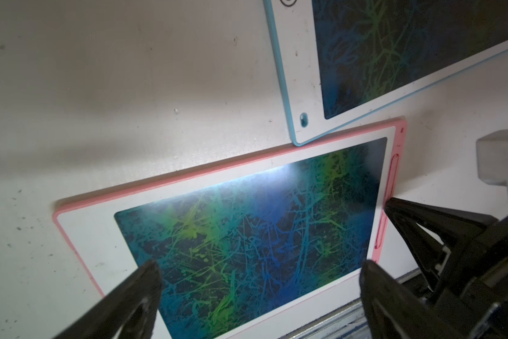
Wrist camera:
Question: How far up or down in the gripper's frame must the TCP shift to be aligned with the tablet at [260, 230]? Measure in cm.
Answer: 5.2 cm down

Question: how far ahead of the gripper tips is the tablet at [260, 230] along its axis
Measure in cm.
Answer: ~7.4 cm

